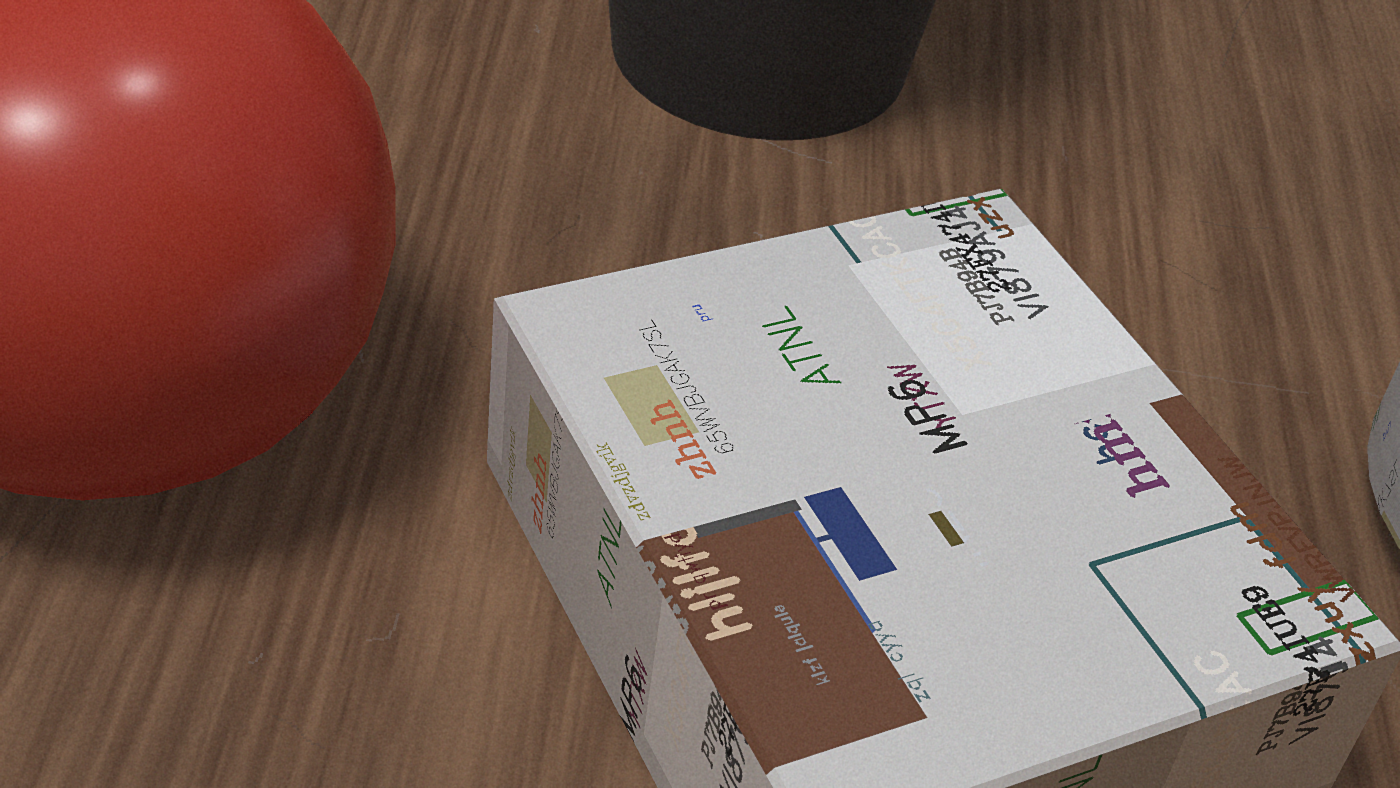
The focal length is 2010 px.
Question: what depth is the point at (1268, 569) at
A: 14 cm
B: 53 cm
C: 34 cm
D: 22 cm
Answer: D

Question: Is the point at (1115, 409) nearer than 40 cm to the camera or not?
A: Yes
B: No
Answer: A

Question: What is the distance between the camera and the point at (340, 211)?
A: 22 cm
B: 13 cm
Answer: A

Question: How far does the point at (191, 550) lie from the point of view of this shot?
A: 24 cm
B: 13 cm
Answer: A

